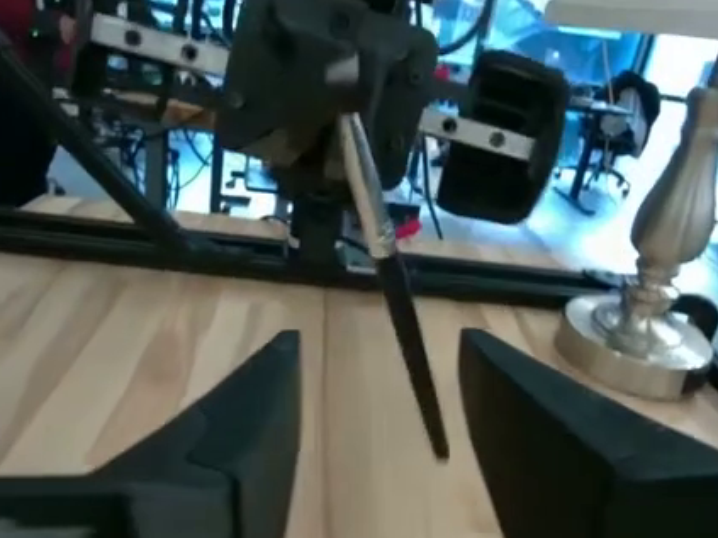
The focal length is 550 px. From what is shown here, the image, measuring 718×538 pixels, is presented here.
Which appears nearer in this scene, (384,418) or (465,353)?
(465,353)

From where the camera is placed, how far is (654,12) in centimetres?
33.1

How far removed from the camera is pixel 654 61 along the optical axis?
4589 mm

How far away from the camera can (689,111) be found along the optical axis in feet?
1.420

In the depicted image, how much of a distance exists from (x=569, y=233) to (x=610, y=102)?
171.6 centimetres

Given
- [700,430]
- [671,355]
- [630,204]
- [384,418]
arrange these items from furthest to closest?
[630,204]
[671,355]
[700,430]
[384,418]

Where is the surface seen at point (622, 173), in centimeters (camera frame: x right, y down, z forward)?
(225.4, -81.8, 480.7)

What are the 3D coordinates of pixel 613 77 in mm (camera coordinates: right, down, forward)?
(2117, -1600, 4645)

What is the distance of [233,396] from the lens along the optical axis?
76 mm

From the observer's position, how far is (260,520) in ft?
0.229

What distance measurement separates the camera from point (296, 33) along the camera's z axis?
16.3 cm

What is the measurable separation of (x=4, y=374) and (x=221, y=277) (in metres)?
0.227

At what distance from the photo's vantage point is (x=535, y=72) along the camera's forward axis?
212 millimetres

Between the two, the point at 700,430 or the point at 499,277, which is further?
the point at 499,277

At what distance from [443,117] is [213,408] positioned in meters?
0.167

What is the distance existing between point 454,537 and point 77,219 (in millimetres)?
502

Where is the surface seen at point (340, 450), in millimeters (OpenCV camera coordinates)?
(-13, 117, 357)

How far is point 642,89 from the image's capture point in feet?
15.186

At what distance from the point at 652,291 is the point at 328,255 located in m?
0.300

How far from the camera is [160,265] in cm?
56.0

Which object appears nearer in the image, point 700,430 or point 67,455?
point 67,455

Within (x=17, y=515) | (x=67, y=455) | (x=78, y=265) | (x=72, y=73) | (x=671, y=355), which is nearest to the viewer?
(x=17, y=515)

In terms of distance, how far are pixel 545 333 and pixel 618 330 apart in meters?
0.072
